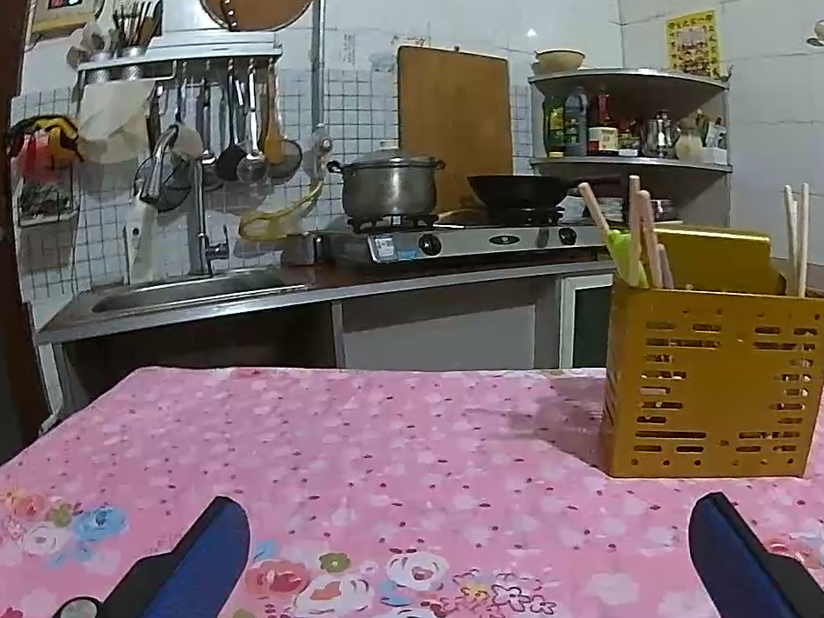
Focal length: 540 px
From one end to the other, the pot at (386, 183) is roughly 23 centimeters.
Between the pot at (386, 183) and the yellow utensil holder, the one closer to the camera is the yellow utensil holder.
